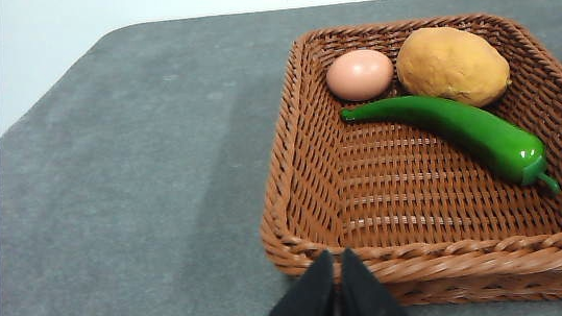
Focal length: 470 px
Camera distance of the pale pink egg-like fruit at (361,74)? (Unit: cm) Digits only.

39.7

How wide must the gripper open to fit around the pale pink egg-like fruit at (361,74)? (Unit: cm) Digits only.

5.7

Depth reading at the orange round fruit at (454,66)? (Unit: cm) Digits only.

35.8

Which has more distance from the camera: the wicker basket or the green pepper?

green pepper

